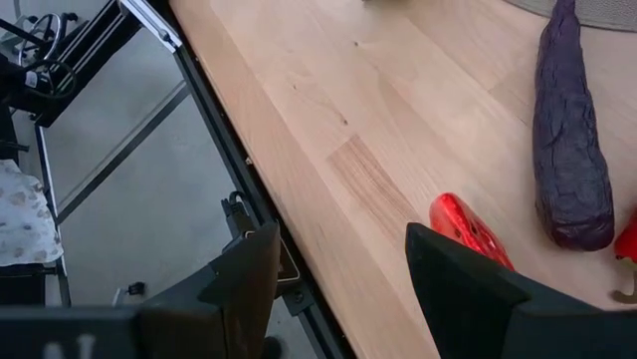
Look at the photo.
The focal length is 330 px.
Question: How far is it, along the gripper's heading, from the fingertips to the eggplant near (573, 192)?
Answer: About 6.4 cm along the axis.

Question: Quick one: depth of the red pepper near (456, 222)?
Answer: About 16.9 cm from the camera.

Question: Where's the eggplant near (573, 192) relative to the claw, left or right?
Answer: For the eggplant near (573, 192), it's right.

